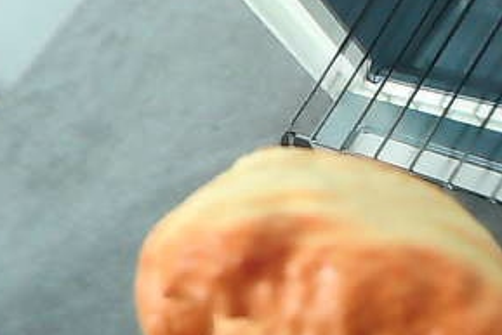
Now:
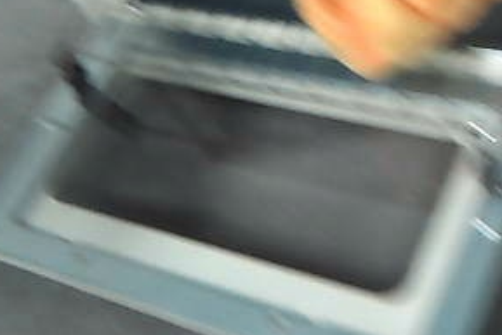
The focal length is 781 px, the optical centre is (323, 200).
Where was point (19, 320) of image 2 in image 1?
out of view
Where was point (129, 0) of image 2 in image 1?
[366, 78]
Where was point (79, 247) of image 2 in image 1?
out of view
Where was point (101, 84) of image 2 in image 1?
hidden
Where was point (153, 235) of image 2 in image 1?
out of view
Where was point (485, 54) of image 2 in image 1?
out of view
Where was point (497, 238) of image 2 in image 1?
out of view
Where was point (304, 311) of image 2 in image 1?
out of view
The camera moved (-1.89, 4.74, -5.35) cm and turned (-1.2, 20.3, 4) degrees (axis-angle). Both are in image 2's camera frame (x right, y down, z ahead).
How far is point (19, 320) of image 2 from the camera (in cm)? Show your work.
In image 1: out of view, so can't triangulate
Depth by eye ≈ 45.6 cm
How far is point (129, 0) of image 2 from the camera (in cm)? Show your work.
In image 1: (366, 78)
Lens distortion: small
With the camera's turn undone = (366, 78) rotated by (1.2, -20.3, -4) degrees = (72, 62)
Shift in y = 62 - 0 = 62 px
Pixels from centre = 62 - 200 = -138 px
Depth = (focal length × move down - pixels from centre × move ahead) / shift = (781 × 4.74 - (-138) × (-5.35)) / 62 = (3701.94 - 738.3) / 62 = 2963.64 / 62 = 47.8 cm
